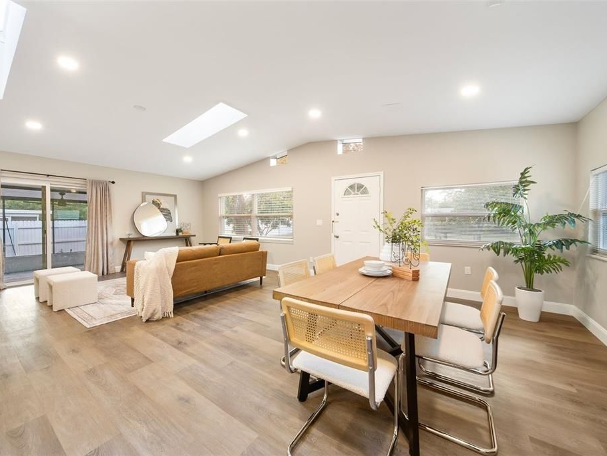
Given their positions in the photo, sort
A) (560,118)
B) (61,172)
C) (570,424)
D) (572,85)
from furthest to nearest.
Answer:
1. (61,172)
2. (560,118)
3. (572,85)
4. (570,424)

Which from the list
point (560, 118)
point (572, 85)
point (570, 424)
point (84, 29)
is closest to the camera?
point (570, 424)

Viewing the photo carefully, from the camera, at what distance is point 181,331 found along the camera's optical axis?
2584mm

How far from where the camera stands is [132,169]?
18.4 feet

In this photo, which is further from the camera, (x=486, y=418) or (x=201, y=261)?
(x=201, y=261)

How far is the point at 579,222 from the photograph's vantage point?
3.04 meters

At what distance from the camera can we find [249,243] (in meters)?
4.27

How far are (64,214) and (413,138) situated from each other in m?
6.73

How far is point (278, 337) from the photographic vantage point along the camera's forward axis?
8.12 feet

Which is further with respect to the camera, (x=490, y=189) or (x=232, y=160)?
(x=232, y=160)

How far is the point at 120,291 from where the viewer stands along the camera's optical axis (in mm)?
3880

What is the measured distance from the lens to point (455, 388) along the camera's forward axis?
5.85 feet

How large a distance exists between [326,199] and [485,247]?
2.69m

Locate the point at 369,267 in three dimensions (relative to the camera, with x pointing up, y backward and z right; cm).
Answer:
(-32, -198, 52)

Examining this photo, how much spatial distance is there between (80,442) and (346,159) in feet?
15.3

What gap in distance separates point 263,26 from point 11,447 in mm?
3162

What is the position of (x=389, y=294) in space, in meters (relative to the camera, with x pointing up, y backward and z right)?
(-0.40, -1.51, 0.52)

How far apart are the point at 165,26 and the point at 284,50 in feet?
3.34

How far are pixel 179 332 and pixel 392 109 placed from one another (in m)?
3.70

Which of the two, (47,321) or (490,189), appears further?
(490,189)

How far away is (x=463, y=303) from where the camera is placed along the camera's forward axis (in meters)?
3.48

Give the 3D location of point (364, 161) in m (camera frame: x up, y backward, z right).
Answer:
(1.21, -4.50, 1.10)

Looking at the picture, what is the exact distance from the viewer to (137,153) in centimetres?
479
